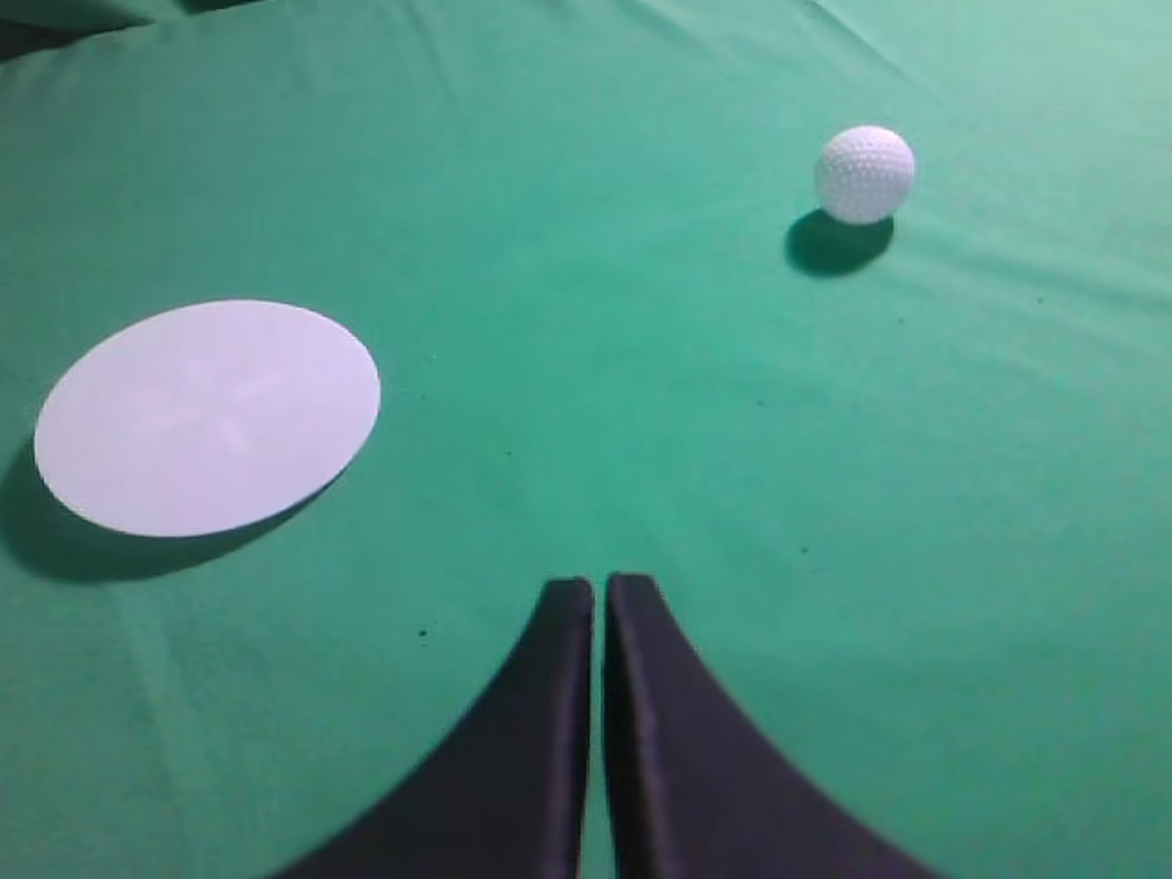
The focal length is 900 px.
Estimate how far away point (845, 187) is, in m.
0.365
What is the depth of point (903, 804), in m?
0.224
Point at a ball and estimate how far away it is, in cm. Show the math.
Location: (867, 176)
Endpoints: (815, 175), (914, 175)
Apparent span = 914 − 815 = 99 px
Actual span ≈ 3.8 cm
Distance = focal length × actual span / apparent span = 900 × 3.8 / 99 = 34.5 cm
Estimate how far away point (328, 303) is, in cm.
38.4
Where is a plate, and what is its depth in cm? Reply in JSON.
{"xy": [206, 414], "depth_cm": 33.1}
